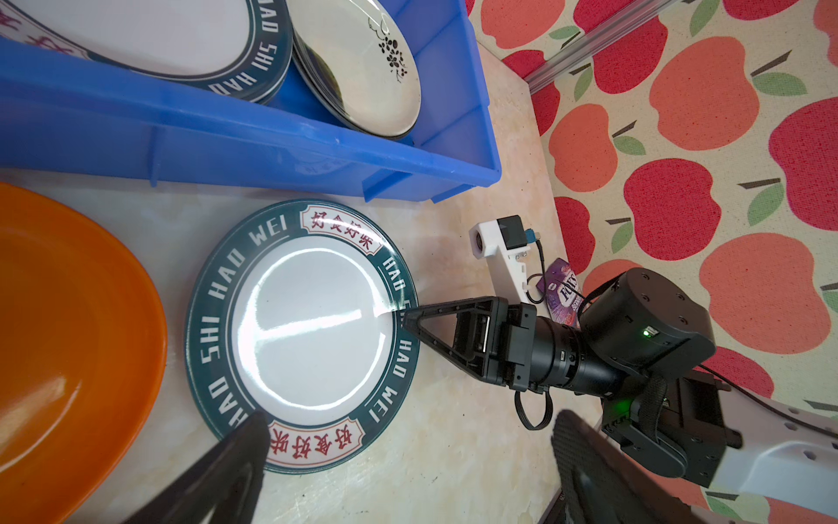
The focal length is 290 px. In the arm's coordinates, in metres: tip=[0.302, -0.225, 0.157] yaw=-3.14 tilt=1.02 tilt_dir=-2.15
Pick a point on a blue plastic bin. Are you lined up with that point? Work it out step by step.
Blue plastic bin: at (289, 140)
Spot straight below the gripper: (265, 394)
Offset right in the picture ≈ -0.036 m (as if seen from straight overhead; perspective puts the point's pixel right of the landing spot)
Offset up in the picture ≈ 0.113 m
Picture right, in the arm's axes = (cos(yaw), sin(yaw)) = (cos(-3.14), sin(-3.14)) = (-1.000, -0.002)
Picture up, in the arm's axes = (-sin(yaw), cos(yaw)) = (0.002, -1.000)
Move = offset right · picture right + offset up · picture up = -0.036 · (-1.000, -0.002) + 0.113 · (0.002, -1.000) = (0.036, -0.113) m
New position = tip + move = (0.302, -0.225) + (0.036, -0.113) = (0.338, -0.338) m
Distance to move = √(0.036² + (-0.113)²) = 0.119 m
Lined up (within 0.02 m)? 0.119 ≥ 0.02, so no
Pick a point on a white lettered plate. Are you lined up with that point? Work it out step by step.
White lettered plate: at (301, 346)
Spot straight below the gripper: (265, 394)
Offset right in the picture ≈ 0.020 m
Offset up in the picture ≈ 0.029 m
Picture right, in the arm's axes = (cos(yaw), sin(yaw)) = (cos(-3.14), sin(-3.14)) = (-1.000, -0.002)
Picture up, in the arm's axes = (-sin(yaw), cos(yaw)) = (0.002, -1.000)
Move = offset right · picture right + offset up · picture up = 0.020 · (-1.000, -0.002) + 0.029 · (0.002, -1.000) = (-0.020, -0.029) m
New position = tip + move = (0.302, -0.225) + (-0.020, -0.029) = (0.282, -0.254) m
Distance to move = √((-0.020)² + (-0.029)²) = 0.035 m
Lined up (within 0.02 m)? 0.035 ≥ 0.02, so no
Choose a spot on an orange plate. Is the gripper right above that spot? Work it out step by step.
Orange plate: at (83, 335)
Spot straight below the gripper: (265, 394)
Offset right in the picture ≈ -0.090 m
Offset up in the picture ≈ 0.030 m
Picture right, in the arm's axes = (cos(yaw), sin(yaw)) = (cos(-3.14), sin(-3.14)) = (-1.000, -0.002)
Picture up, in the arm's axes = (-sin(yaw), cos(yaw)) = (0.002, -1.000)
Move = offset right · picture right + offset up · picture up = -0.090 · (-1.000, -0.002) + 0.030 · (0.002, -1.000) = (0.090, -0.030) m
New position = tip + move = (0.302, -0.225) + (0.090, -0.030) = (0.392, -0.255) m
Distance to move = √(0.090² + (-0.030)²) = 0.095 m
Lined up (within 0.02 m)? 0.095 ≥ 0.02, so no
